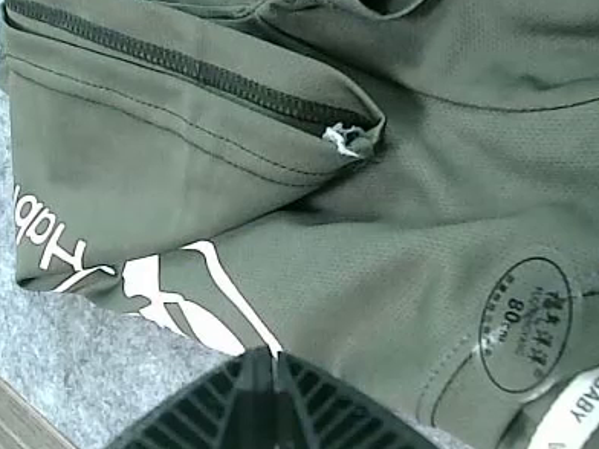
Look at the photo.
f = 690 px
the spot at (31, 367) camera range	292 mm
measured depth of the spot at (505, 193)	188 mm
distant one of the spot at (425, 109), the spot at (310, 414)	the spot at (425, 109)
